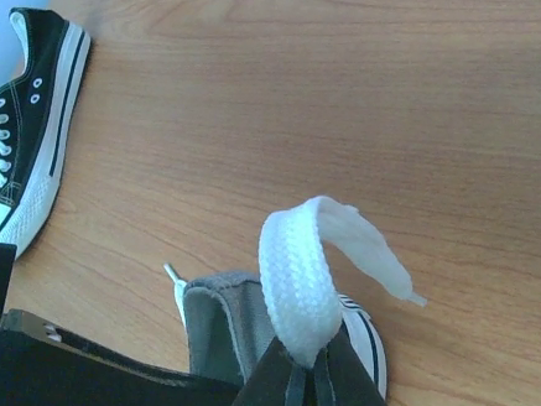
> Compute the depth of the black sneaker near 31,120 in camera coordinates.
roughly 0.440 m
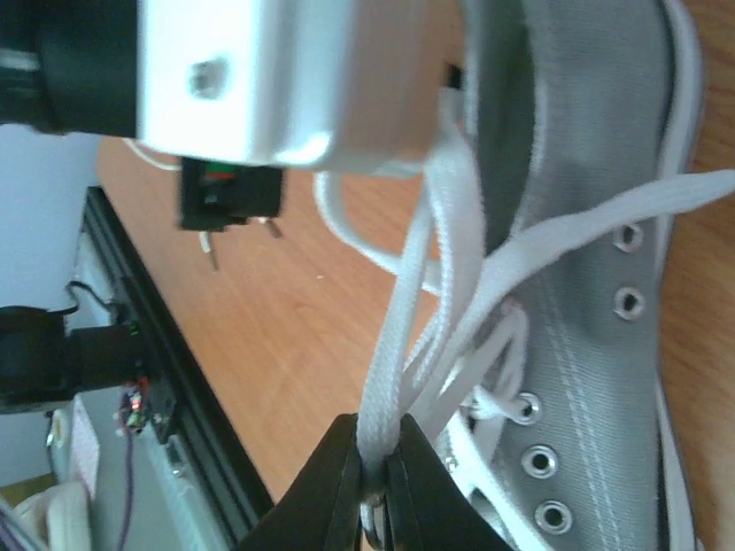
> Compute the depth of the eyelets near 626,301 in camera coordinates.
roughly 0.123 m
